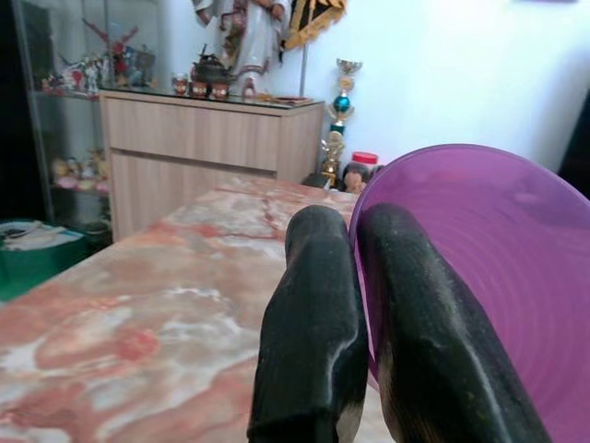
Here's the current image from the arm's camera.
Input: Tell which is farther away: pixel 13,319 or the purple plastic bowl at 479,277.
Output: pixel 13,319
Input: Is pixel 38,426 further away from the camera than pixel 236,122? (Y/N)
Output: N
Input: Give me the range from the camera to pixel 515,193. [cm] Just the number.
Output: 11.5
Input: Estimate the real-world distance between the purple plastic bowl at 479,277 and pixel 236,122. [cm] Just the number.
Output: 100.4
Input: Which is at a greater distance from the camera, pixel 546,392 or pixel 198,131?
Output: pixel 198,131
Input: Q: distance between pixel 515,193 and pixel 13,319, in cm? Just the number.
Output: 45.4
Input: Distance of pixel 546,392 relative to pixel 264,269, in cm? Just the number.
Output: 43.7
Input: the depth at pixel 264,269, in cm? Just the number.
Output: 52.8
